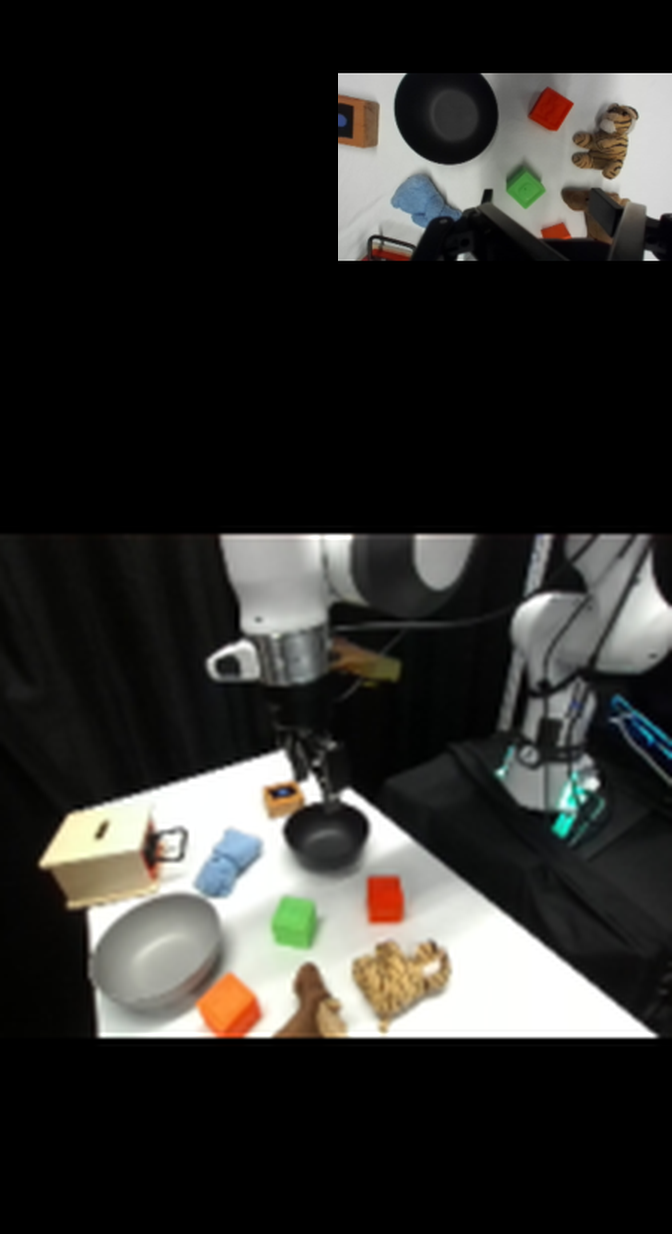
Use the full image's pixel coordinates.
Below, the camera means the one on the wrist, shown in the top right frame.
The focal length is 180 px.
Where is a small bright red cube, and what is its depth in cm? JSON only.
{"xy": [550, 109], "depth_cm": 31.7}
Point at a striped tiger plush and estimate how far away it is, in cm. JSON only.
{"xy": [602, 143], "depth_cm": 32.0}
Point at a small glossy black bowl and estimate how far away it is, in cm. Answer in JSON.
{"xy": [447, 116], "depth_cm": 36.1}
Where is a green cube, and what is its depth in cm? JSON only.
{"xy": [525, 187], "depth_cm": 34.9}
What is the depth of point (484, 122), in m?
0.352
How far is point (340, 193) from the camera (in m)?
0.393
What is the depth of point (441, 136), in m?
0.367
